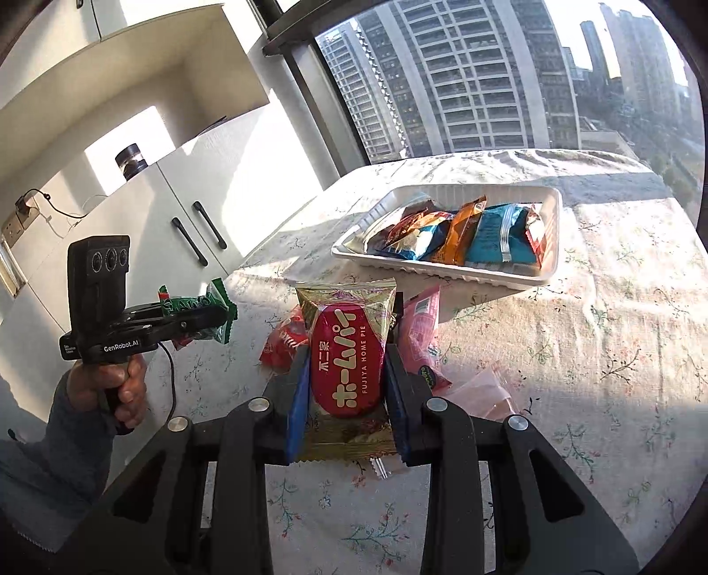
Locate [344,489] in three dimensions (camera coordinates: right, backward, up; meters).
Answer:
(0.000, -0.153, -0.144)

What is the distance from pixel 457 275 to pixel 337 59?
745 millimetres

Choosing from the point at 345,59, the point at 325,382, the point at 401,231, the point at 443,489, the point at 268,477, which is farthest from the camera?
the point at 345,59

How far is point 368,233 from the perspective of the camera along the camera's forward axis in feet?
1.120

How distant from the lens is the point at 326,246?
0.436 m

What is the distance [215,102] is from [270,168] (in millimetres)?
427

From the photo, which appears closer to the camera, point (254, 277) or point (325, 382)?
point (325, 382)

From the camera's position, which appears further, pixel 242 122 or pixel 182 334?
pixel 242 122

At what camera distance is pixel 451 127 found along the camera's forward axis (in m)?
0.599

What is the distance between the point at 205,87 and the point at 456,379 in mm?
1082

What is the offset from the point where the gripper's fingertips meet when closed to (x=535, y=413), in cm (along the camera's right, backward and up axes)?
(12.9, -1.0, -5.2)

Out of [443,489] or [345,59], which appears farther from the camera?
[345,59]

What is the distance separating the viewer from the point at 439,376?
0.174 meters

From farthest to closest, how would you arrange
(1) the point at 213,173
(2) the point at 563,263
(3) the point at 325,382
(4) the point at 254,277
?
1. (1) the point at 213,173
2. (4) the point at 254,277
3. (2) the point at 563,263
4. (3) the point at 325,382

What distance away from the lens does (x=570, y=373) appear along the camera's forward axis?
14.4 cm

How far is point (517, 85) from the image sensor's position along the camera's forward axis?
0.411 m

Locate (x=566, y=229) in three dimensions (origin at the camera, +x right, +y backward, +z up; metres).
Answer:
(0.269, -0.248, 0.067)

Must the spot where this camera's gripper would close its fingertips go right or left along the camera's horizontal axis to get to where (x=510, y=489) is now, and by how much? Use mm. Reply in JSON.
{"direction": "right", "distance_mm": 40}

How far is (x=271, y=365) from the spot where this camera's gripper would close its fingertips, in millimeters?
170

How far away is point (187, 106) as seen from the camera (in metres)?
0.746

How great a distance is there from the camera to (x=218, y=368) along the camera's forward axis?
0.307 metres

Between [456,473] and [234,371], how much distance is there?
0.295 meters

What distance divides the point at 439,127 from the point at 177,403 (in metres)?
0.818

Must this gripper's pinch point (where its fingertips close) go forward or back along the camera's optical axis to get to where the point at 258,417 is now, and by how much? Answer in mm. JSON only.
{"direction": "back", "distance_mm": 59}

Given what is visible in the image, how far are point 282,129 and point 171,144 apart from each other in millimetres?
473

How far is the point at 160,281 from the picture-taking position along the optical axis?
48.6 cm

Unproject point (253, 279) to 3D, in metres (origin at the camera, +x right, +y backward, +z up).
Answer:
(-0.157, -0.451, 0.008)
